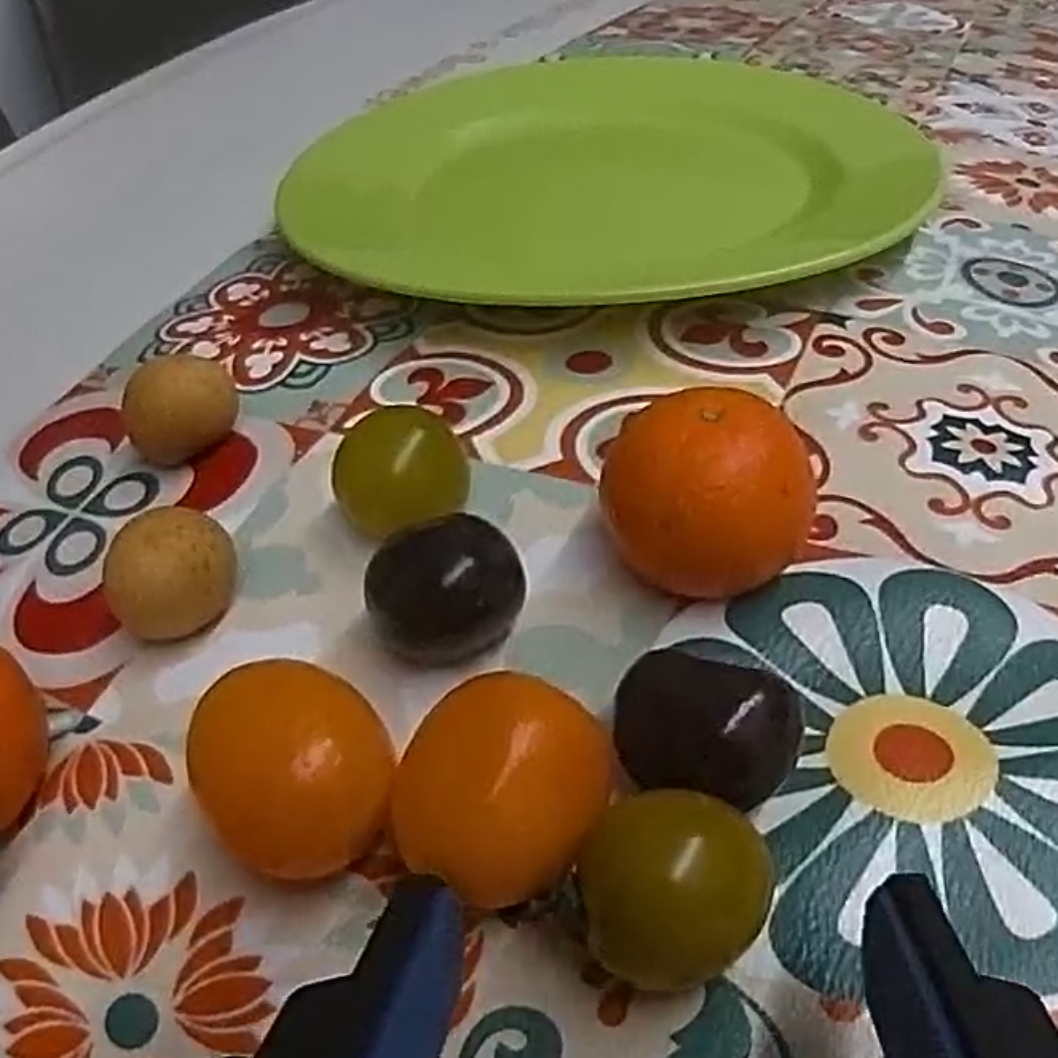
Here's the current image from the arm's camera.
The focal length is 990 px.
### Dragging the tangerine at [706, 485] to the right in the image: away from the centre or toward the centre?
Away from the centre.

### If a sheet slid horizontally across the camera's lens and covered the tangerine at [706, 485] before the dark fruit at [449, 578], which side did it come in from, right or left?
Right.

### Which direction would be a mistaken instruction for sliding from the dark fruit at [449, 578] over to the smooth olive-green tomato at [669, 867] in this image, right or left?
Left.

